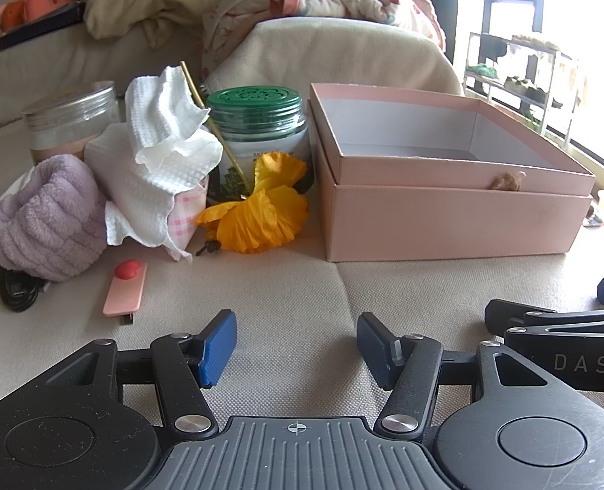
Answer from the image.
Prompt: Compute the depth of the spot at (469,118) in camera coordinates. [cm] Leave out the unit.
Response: 35.1

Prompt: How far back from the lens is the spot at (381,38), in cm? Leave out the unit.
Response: 38.0

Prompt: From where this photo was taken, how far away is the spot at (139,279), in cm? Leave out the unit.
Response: 18.4

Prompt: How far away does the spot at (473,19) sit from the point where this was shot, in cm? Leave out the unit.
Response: 246.7

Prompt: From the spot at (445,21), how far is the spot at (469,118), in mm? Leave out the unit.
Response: 774

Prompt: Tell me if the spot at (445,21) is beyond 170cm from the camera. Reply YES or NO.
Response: NO

